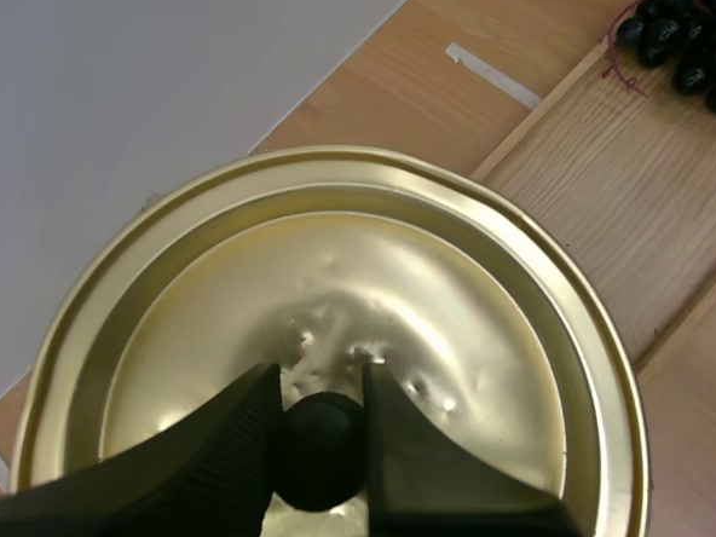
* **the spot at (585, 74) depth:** 12.6 inches
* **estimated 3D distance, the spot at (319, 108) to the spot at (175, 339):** 10.5 inches
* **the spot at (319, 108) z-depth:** 14.5 inches
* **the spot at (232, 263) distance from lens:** 5.8 inches
